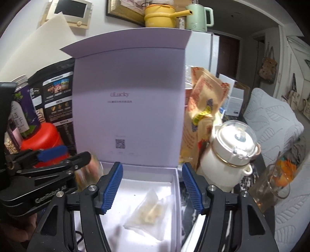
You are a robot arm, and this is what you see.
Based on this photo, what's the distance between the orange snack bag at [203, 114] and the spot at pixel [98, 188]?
16.9 centimeters
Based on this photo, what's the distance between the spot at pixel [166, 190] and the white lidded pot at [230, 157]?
15.2 centimeters
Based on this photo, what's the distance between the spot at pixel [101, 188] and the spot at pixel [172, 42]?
21.3 centimeters
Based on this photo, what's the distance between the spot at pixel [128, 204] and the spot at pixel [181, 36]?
31.0 centimeters
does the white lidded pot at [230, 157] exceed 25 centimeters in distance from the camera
No.
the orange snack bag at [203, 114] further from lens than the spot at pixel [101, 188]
Yes.
